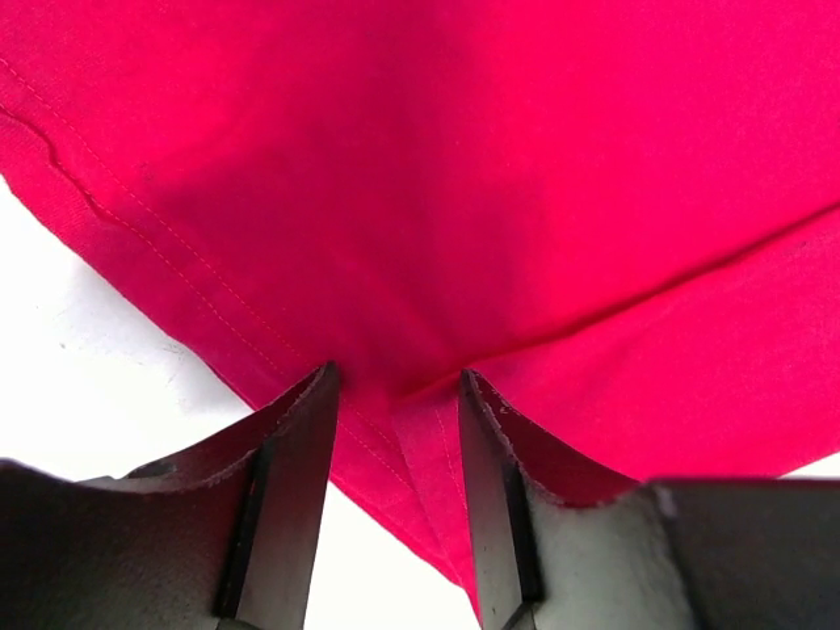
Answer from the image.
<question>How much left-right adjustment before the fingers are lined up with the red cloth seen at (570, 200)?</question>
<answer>47mm to the right</answer>
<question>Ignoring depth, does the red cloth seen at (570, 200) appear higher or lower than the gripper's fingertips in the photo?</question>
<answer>higher</answer>
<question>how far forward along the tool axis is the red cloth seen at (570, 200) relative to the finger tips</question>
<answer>34mm</answer>
